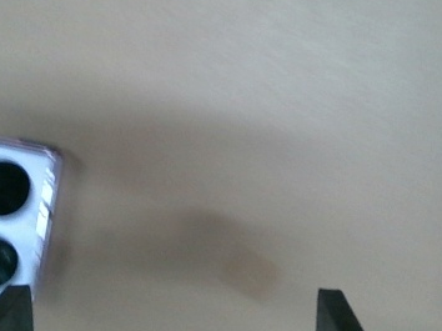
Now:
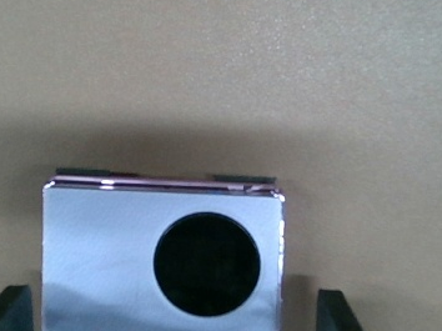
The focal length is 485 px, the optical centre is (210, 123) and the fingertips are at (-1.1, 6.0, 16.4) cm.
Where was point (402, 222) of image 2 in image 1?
[134, 192]
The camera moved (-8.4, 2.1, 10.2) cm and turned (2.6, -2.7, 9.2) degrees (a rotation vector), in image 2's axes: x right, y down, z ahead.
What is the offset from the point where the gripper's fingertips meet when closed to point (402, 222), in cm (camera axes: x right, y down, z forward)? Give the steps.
In image 1: (134, 192)
Lens distortion: small
Corrected for the turn = (134, 192) rotated by (-2.6, 2.7, -9.2) degrees = (170, 224)
Disparity in x = 170 - 402 = -232 px
Pixels from centre = 170 - 210 = -40 px
Depth = (focal length * move right - pixels from centre * move ahead) / disparity = (485 * (-8.4) - (-40) * 10.2) / (-232) = (-4074 - (-408)) / (-232) = -3666 / (-232) = 15.8 cm
Right of the camera = (x - centre x) * depth / focal length = (402 - 210) * 15.8 / 485 = 6.3 cm
Down from the camera = (y - centre y) * depth / focal length = (222 - 123) * 15.8 / 485 = 3.2 cm
From the fingertips = (right, down, depth) - fingertips = (6.3, 3.2, 15.8) - (-1.1, 6.0, 16.4) = (7.4, -2.8, -0.6) cm
Between the fingers? no
